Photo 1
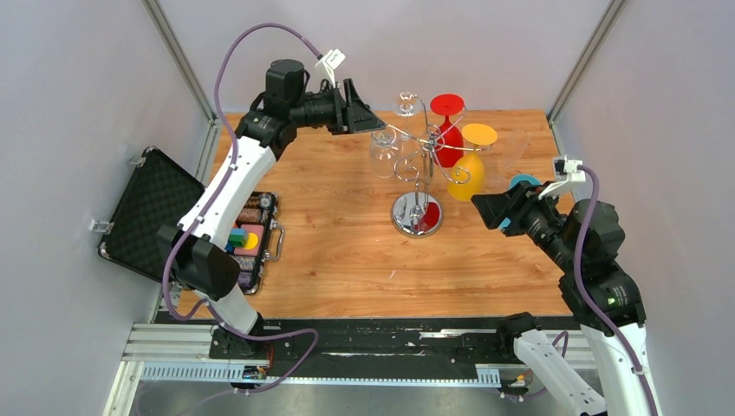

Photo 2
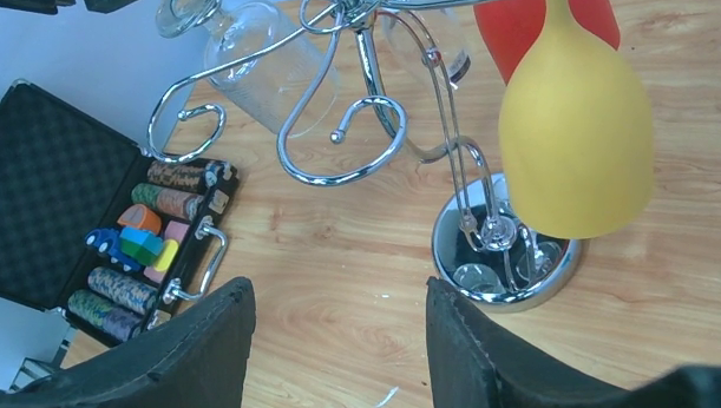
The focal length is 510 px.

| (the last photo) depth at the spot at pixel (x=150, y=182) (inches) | 32 |
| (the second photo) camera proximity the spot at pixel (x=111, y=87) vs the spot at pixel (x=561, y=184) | spot at pixel (x=561, y=184) |
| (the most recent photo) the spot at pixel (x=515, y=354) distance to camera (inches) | 3 |
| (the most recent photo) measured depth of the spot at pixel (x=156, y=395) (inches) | 3 |
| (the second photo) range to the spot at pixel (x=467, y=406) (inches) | 3 |
